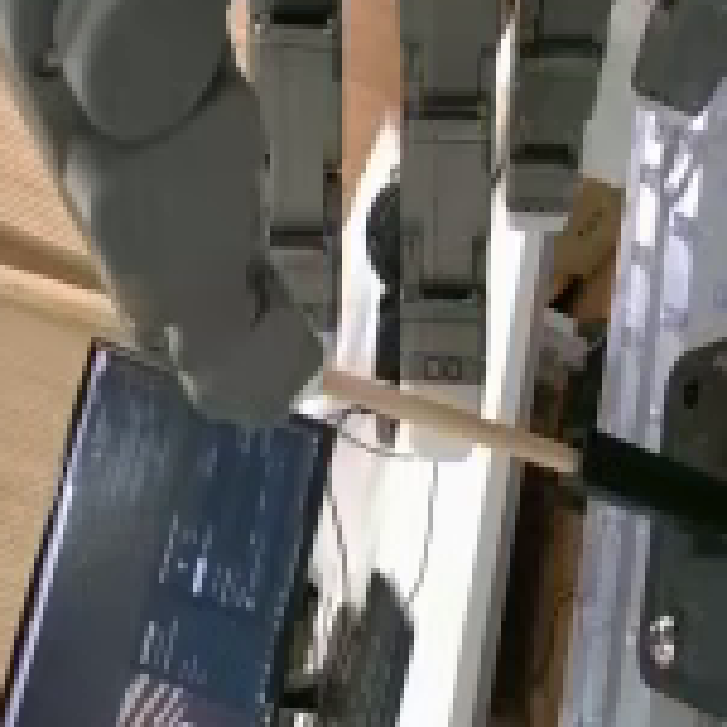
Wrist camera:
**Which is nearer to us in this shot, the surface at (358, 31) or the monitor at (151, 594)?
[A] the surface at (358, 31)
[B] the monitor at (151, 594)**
B

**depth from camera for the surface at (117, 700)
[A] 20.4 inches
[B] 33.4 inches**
B

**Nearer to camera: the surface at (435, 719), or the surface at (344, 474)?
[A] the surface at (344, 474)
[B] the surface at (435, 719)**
B

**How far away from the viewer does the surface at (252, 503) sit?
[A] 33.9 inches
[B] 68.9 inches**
A

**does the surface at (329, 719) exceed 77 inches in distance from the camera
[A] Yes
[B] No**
B

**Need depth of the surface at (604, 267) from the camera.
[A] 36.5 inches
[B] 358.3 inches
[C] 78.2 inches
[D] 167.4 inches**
C

